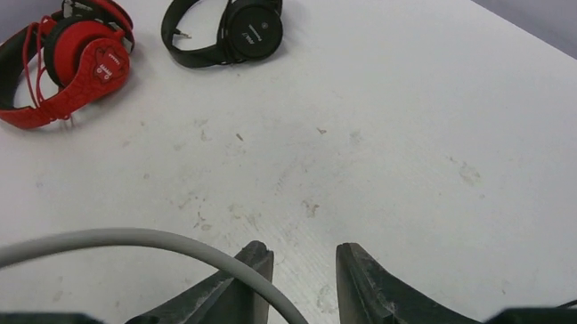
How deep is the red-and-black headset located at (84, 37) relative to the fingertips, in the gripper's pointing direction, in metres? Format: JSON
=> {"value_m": 0.331}
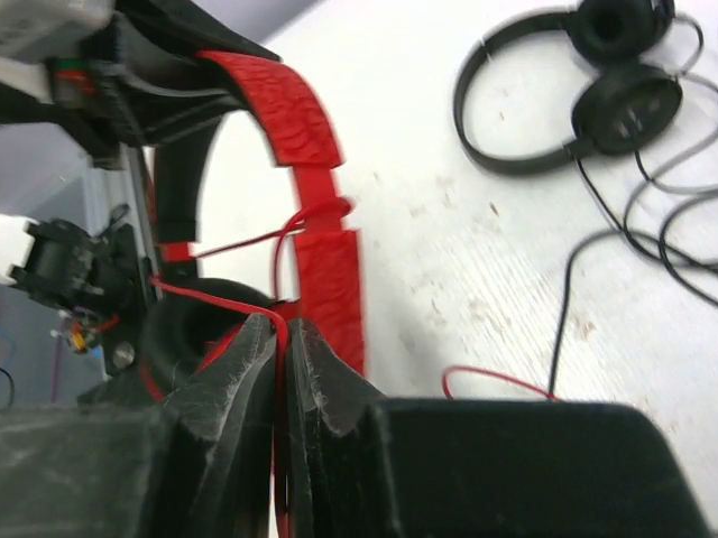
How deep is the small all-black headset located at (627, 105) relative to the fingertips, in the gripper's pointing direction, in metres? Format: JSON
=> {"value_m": 0.237}
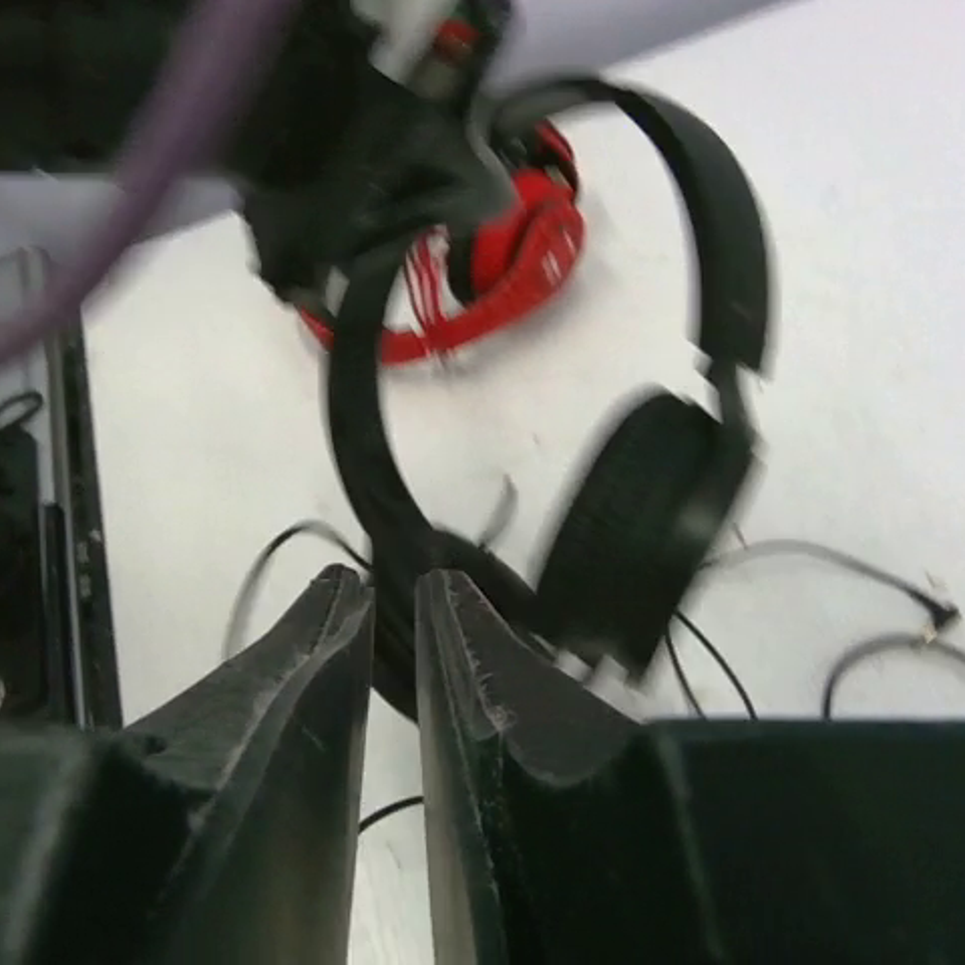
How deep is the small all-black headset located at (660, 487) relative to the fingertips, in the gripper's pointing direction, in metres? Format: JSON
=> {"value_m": 0.040}
